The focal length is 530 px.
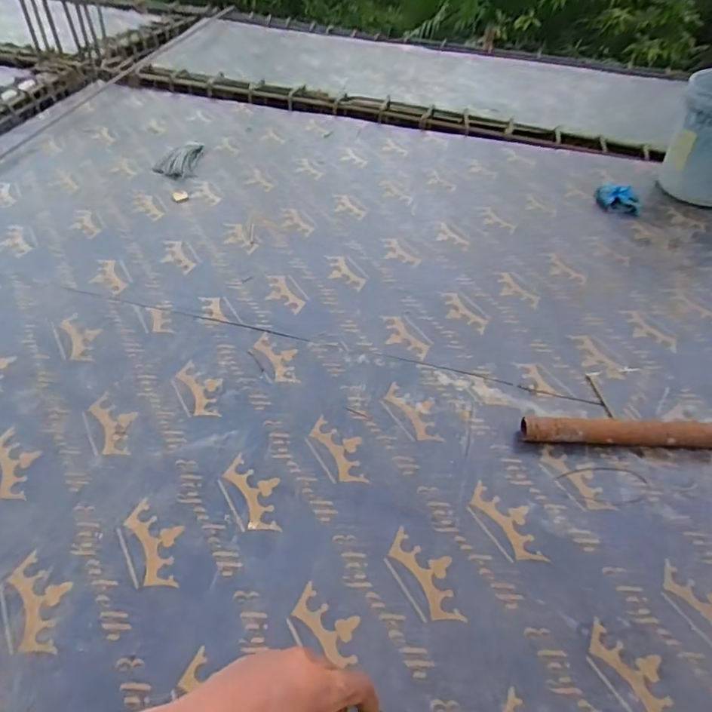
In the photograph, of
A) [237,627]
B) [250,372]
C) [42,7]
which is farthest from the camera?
[42,7]

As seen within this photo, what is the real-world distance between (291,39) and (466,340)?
6.542 feet

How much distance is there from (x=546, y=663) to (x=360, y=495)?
37.6 cm

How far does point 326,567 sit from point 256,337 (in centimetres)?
54.2

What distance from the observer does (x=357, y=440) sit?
101.0 cm

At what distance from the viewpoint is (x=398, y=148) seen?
179.5cm

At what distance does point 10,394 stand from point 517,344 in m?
1.070

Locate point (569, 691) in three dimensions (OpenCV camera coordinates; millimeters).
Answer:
(304, 476, 752)

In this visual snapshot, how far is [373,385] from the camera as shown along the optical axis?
1107 millimetres

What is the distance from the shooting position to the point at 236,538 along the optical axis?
0.874 metres

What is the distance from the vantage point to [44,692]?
0.719 meters

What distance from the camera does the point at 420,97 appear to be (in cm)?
206.7

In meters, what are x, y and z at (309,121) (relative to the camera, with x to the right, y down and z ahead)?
(-0.171, -0.869, 1.956)

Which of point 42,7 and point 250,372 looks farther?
point 42,7

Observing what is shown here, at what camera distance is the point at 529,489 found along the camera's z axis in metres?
0.959

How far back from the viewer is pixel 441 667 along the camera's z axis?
760mm

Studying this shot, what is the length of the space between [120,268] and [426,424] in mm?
857

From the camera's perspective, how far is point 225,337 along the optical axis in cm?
118.6

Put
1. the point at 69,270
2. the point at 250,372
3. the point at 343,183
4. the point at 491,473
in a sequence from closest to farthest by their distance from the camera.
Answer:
1. the point at 491,473
2. the point at 250,372
3. the point at 69,270
4. the point at 343,183

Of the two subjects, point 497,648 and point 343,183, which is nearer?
point 497,648

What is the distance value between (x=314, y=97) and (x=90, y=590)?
6.073 ft

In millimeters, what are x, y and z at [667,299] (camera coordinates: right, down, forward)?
(749, -137, 1274)

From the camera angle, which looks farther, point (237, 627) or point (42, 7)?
point (42, 7)
